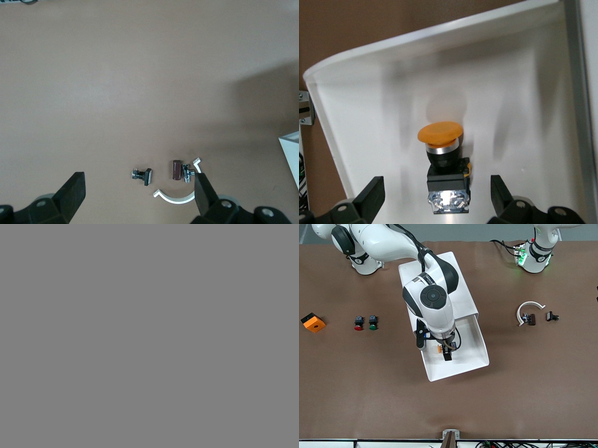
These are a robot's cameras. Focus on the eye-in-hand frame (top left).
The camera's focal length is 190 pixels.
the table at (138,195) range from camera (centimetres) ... 65
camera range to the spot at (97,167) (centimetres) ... 66
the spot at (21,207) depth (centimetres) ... 68
